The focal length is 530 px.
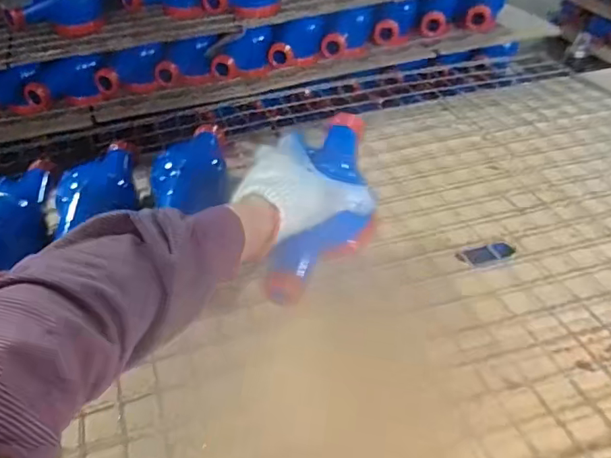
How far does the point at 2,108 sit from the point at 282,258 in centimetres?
59.3

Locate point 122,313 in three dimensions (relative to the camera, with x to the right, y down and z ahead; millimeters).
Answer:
(-106, 49, 291)

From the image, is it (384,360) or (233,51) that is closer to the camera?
(384,360)

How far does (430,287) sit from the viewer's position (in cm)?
56.9

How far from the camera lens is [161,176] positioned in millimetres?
581

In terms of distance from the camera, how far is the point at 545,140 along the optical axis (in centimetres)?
78.0

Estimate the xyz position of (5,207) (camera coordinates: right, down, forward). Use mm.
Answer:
(-324, -24, 531)

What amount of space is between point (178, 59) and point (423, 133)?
1.387 feet

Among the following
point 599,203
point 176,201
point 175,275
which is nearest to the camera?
point 175,275

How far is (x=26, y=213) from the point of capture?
551mm

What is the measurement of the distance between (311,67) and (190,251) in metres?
0.684

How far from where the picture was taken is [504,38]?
1.081 meters

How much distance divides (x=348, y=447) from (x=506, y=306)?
0.724 ft

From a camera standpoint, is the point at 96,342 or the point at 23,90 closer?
the point at 96,342

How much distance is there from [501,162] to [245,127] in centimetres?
36.2

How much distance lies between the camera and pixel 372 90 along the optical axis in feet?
2.999

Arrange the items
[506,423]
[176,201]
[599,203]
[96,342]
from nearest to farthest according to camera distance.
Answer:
[96,342], [506,423], [176,201], [599,203]

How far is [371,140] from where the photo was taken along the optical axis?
2.545ft

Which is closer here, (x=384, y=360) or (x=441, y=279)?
(x=384, y=360)

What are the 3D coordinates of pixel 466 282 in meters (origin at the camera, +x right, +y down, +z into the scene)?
(0.163, 0.055, 0.576)

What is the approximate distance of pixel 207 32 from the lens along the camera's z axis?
2.684 ft

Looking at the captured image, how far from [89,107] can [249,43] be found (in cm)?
28.3

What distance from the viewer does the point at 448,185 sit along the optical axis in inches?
27.67
